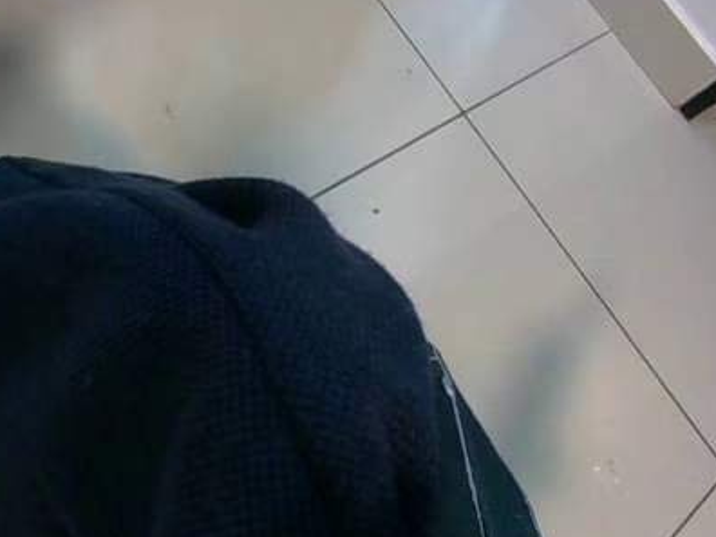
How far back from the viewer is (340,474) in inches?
2.54

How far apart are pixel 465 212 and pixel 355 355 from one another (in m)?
0.935

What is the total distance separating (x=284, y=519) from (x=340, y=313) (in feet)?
0.069

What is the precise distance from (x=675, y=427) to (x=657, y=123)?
471 mm

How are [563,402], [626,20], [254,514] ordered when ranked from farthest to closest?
[626,20] > [563,402] > [254,514]

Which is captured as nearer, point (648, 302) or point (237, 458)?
point (237, 458)

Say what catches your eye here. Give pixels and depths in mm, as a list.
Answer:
- dark garment [96,423]: 75 mm

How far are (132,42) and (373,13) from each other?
34.7 centimetres

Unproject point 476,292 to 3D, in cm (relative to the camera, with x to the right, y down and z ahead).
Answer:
(14.8, 2.9, 96.1)

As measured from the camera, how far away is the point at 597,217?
1.076m

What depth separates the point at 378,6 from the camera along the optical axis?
104.9 cm

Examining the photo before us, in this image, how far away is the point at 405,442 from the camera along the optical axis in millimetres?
70

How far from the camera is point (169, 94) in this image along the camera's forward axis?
2.897 feet

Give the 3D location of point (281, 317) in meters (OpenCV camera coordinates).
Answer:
(-0.007, 0.005, 0.071)

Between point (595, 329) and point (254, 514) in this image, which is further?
point (595, 329)

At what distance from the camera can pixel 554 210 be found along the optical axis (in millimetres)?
1050

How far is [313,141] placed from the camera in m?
0.939

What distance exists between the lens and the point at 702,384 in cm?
105.0
